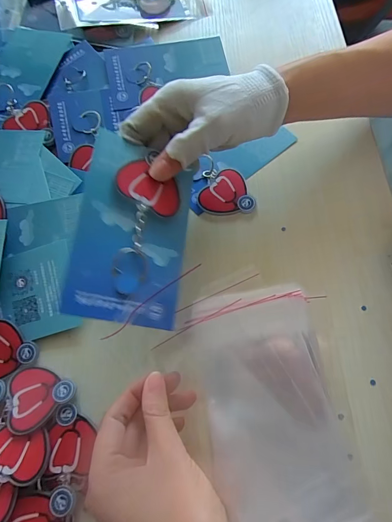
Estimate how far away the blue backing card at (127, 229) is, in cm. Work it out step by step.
Opposite edges: (145, 146), (109, 321)
Actual size ≈ 12.6 cm
Size in the image = √((145 − 109)² + (321 − 146)²) = 179 px
Focal length ≈ 330 px
Depth = focal length × actual size / size in the image = 330 × 12.6 / 179 = 23.2 cm
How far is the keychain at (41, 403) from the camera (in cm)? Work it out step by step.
Opposite edges: (7, 398), (73, 398)
Actual size ≈ 5.3 cm
Size in the image = 73 − 7 = 66 px
Depth = focal length × actual size / size in the image = 330 × 5.3 / 66 = 26.5 cm
